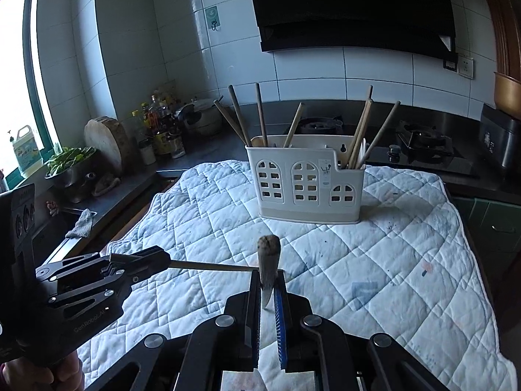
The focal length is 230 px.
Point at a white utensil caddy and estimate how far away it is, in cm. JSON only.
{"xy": [300, 184], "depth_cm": 36.7}
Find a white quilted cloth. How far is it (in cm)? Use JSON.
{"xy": [399, 273], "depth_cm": 28.7}
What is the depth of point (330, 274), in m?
0.313
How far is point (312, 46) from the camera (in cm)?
74.7
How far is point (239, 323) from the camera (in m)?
0.080
